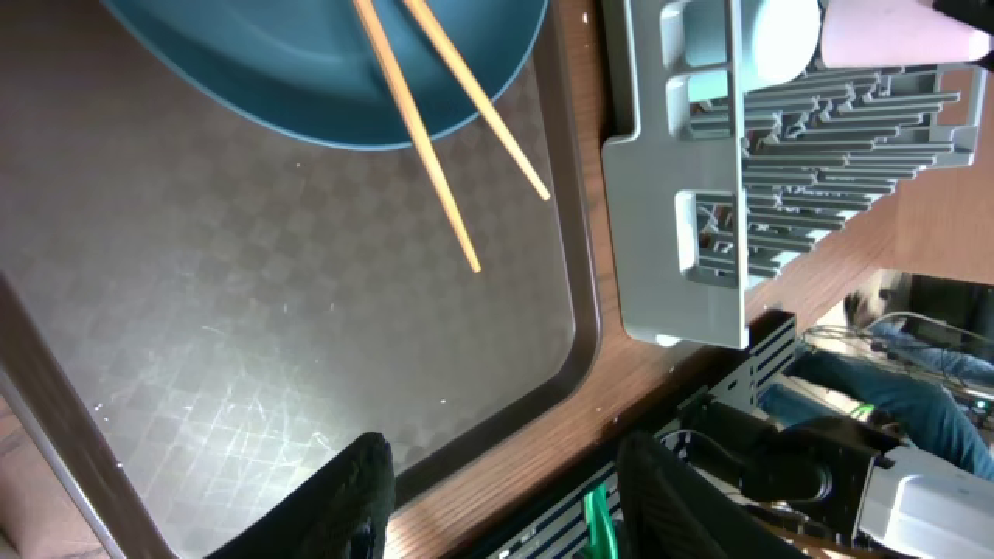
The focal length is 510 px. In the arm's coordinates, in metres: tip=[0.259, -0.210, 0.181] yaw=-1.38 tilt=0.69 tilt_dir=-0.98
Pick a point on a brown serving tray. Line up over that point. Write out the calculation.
Brown serving tray: pixel (253, 317)
Where the gripper would land: (263, 284)
Offset right in the image ≈ -0.005 m
Offset up in the image ≈ -0.015 m
Image right, in the arm's axes = (cos(yaw), sin(yaw)) = (cos(-1.38), sin(-1.38)) = (0.190, -0.982)
Image up, in the arm's axes = (-sin(yaw), cos(yaw)) = (0.982, 0.190)
Move = offset right * image right + offset up * image up = -0.005 * (0.190, -0.982) + (-0.015) * (0.982, 0.190) = (-0.016, 0.002) m
Target = tip + move = (0.259, -0.210) + (-0.016, 0.002) = (0.243, -0.208) m
Distance to move = sqrt((-0.016)^2 + 0.002^2) = 0.016 m
Lined up already (within 0.02 m)? 0.016 < 0.02, so yes
